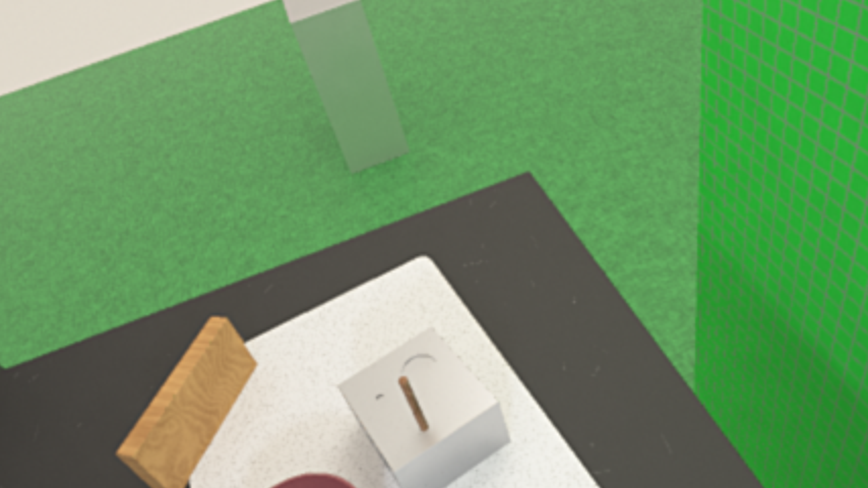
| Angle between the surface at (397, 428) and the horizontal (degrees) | 0 |
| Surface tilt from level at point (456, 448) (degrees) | 90 |
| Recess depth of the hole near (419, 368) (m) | 0.003 |
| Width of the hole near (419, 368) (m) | 0.034 |
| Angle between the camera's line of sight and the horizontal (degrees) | 39 |
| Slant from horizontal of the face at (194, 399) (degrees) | 90 |
